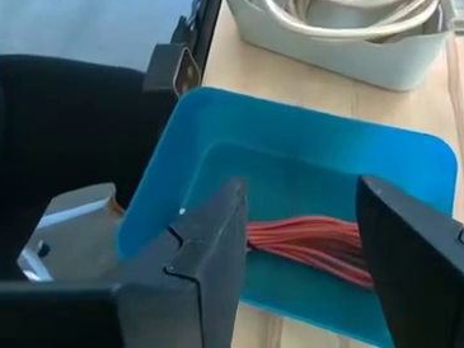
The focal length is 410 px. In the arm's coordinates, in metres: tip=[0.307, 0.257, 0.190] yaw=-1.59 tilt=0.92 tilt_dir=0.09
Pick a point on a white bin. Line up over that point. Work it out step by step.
White bin: pixel (389, 64)
Going straight down, the gripper lands at: (326, 300)
Error right in the picture ≈ 0.061 m
Error up in the picture ≈ 0.164 m
Picture right, in the arm's axes = (cos(yaw), sin(yaw)) = (cos(-1.59), sin(-1.59)) = (-0.019, -1.000)
Picture up, in the arm's axes = (-sin(yaw), cos(yaw)) = (1.000, -0.019)
Move = error right · picture right + error up · picture up = 0.061 · (-0.019, -1.000) + 0.164 · (1.000, -0.019) = (0.163, -0.064) m
New position = tip + move = (0.307, 0.257) + (0.163, -0.064) = (0.470, 0.193) m
Length of the move = √(0.163² + (-0.064)²) = 0.175 m
Lined up to begin with (within 0.02 m)? 0.175 ≥ 0.02, so no
